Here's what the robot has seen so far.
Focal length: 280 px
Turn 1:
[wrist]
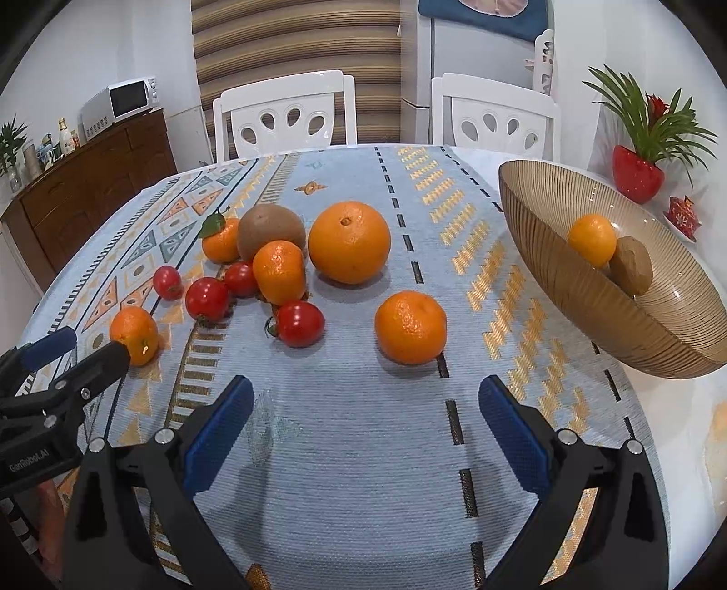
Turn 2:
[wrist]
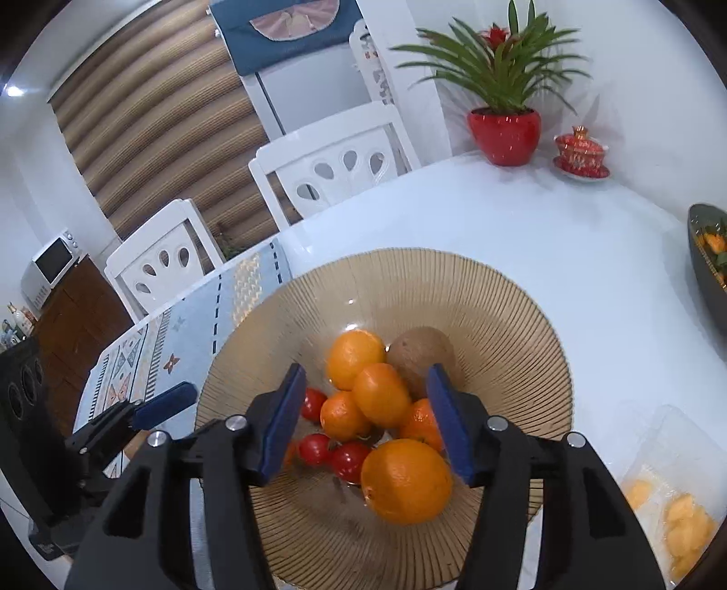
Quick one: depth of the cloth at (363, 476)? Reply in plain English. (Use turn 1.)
117 mm, roughly.
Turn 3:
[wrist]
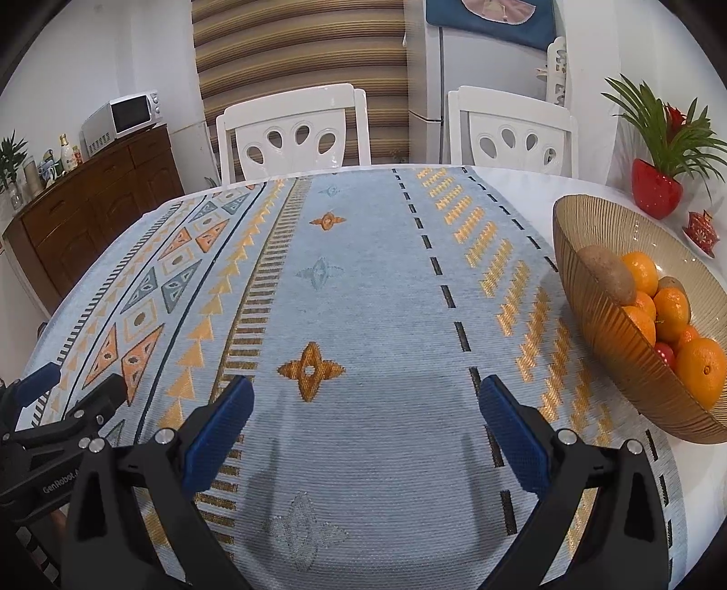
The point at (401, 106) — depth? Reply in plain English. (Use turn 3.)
Roughly 1362 mm.
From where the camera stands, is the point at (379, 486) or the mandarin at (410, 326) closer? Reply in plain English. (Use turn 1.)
The point at (379, 486) is closer to the camera.
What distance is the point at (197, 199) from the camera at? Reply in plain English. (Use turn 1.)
Estimated at 363 mm.
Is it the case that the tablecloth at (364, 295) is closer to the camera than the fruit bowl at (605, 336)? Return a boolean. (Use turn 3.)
false
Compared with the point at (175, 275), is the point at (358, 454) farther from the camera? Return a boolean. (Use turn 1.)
false
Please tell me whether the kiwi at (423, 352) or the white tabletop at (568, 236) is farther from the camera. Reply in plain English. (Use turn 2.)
I think the white tabletop.
